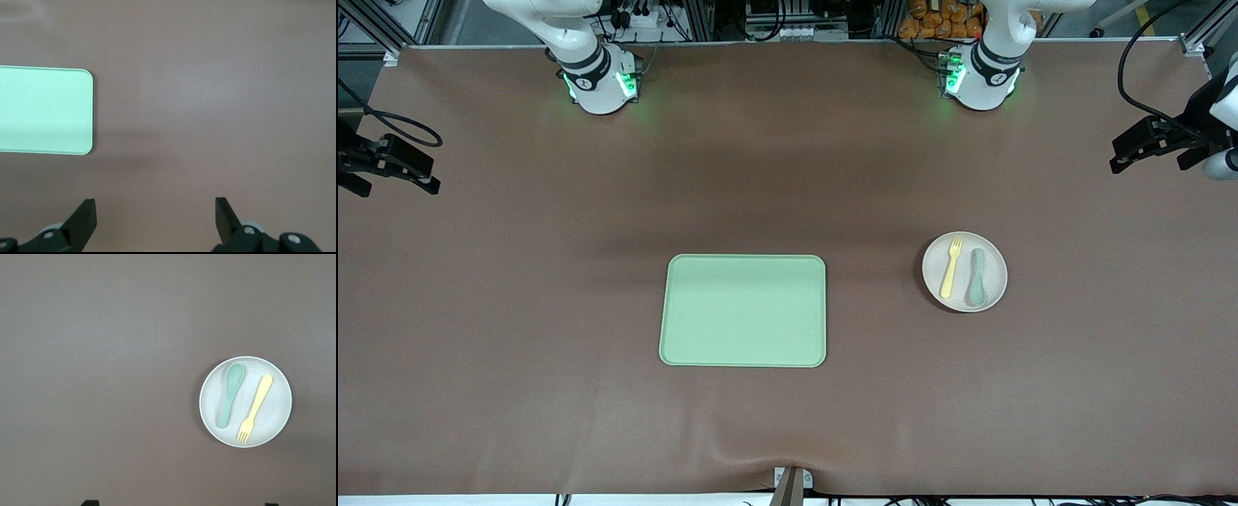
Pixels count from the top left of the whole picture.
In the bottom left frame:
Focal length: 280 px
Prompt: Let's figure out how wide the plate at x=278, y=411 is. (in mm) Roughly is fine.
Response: 202

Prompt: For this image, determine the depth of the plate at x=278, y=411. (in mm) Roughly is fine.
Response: 619

